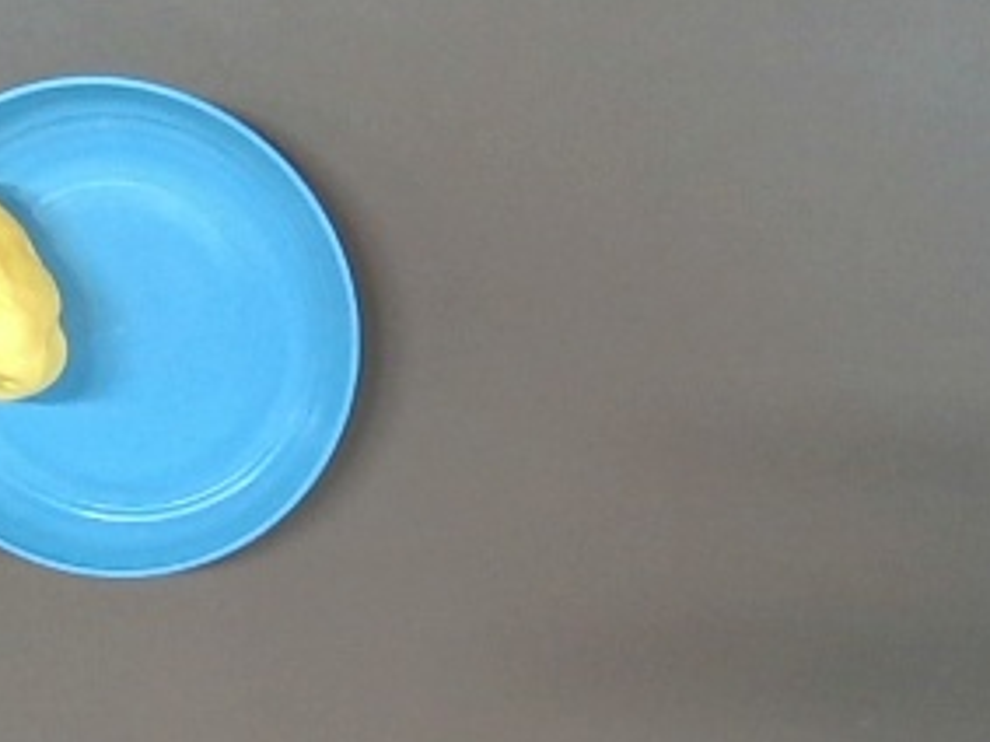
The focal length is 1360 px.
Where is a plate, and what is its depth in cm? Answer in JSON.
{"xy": [194, 414], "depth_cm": 55.6}
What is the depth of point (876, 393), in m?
0.553
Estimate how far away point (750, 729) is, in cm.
59.7
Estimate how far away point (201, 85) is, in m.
0.526
